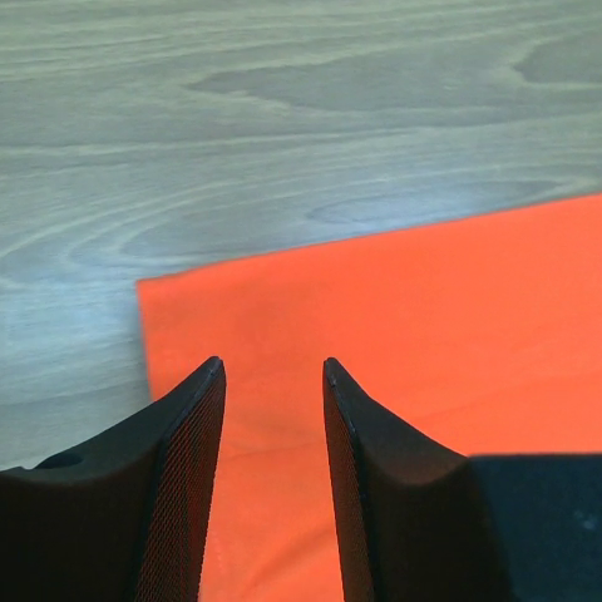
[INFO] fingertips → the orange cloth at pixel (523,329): 192 mm
